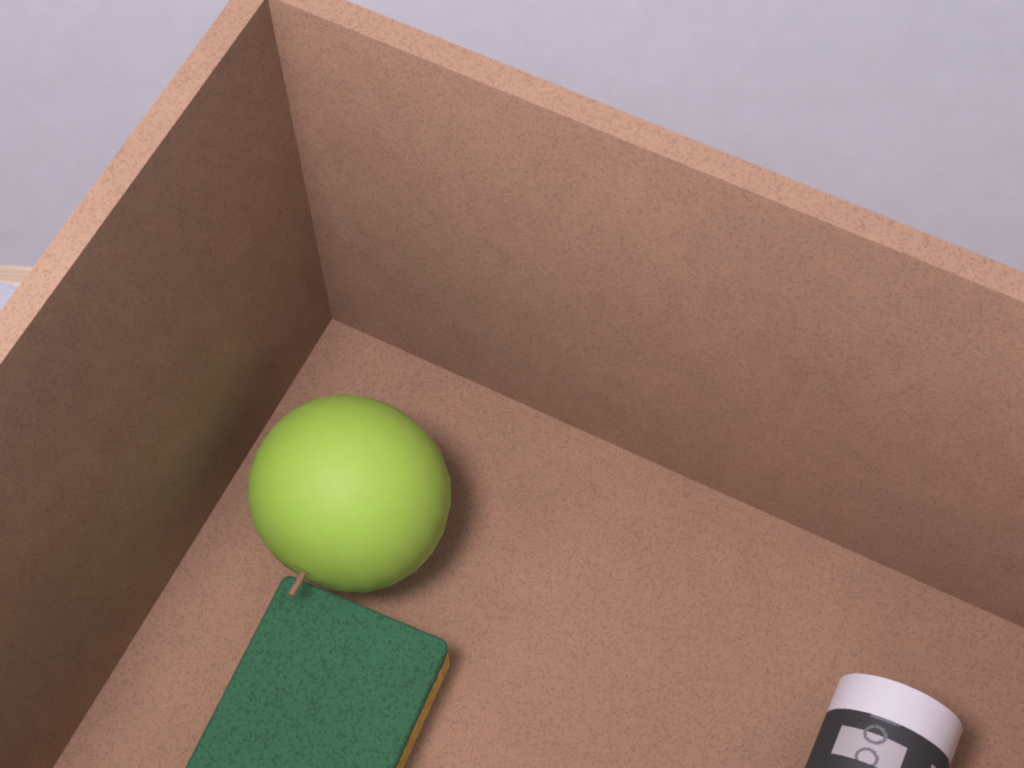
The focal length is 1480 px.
What distance is the spot at x=588, y=93 from the camera at?
Answer: about 1.08 m
distance the spot at x=856, y=149 and the spot at x=362, y=485
Answer: about 0.68 m
please estimate depth for the spot at x=638, y=576
Answer: about 0.62 m
2 m: is the spot at x=856, y=149 farther than that from the camera? Return a boolean.
Answer: false
What's the distance from my viewpoint to the spot at x=32, y=555?
Answer: about 0.49 m
I want to know how far the spot at x=362, y=485 is from the camera.
Answer: about 0.55 m
Depth reading at the spot at x=297, y=717?
Answer: about 0.57 m
